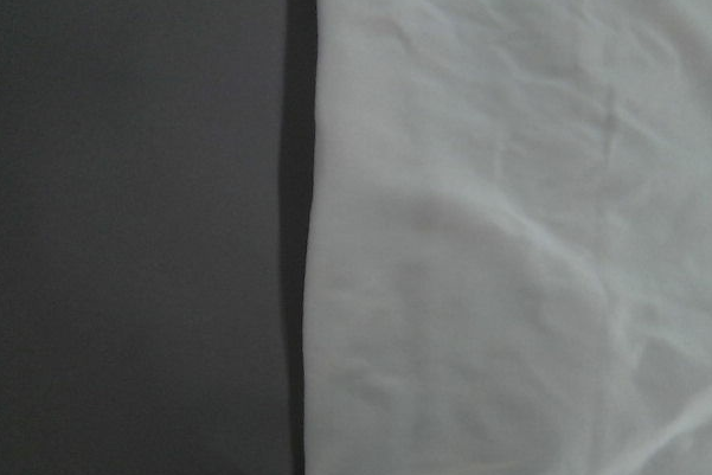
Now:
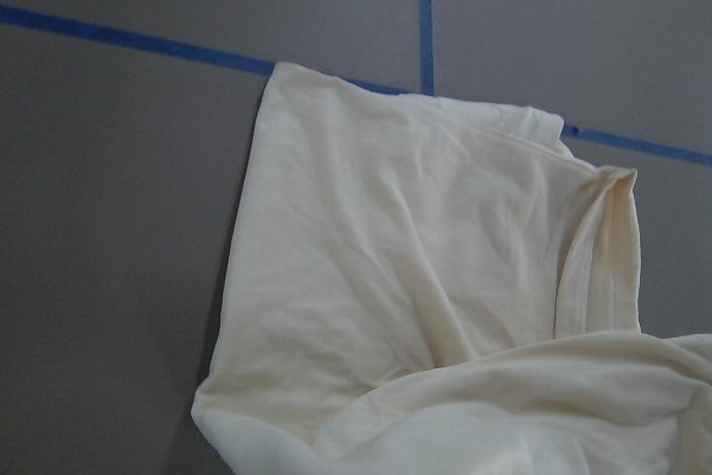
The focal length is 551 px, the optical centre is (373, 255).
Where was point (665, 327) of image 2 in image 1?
out of view
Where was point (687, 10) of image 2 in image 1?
out of view
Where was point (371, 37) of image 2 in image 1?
out of view
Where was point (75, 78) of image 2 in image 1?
out of view
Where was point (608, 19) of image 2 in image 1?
out of view
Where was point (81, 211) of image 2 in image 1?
out of view
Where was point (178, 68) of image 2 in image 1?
out of view
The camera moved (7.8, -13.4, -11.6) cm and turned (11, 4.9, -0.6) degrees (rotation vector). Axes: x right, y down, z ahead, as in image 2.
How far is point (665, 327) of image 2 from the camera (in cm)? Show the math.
In image 1: out of view, so can't triangulate
Depth ~ 41.2 cm
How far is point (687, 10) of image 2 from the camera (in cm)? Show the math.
In image 1: out of view, so can't triangulate
Depth ~ 53.4 cm
